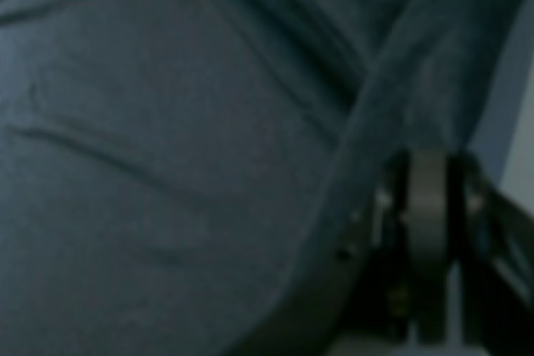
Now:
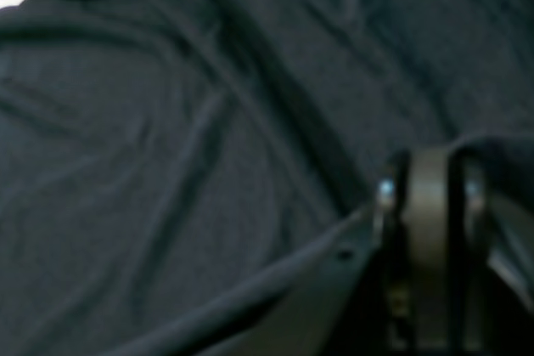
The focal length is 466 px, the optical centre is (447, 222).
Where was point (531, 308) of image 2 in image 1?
on the gripper
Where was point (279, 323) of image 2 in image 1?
on the gripper
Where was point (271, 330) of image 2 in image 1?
on the gripper
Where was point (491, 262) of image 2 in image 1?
on the gripper
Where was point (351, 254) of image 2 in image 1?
on the gripper
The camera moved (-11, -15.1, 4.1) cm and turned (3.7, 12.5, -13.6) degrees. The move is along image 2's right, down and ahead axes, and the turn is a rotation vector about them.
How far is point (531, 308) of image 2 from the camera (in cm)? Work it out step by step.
Match in image 1: it moves with the camera, so can't triangulate
Depth by eye ≈ 7.6 cm
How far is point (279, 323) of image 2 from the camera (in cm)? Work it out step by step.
Match in image 1: it moves with the camera, so can't triangulate
Depth by eye ≈ 6.9 cm
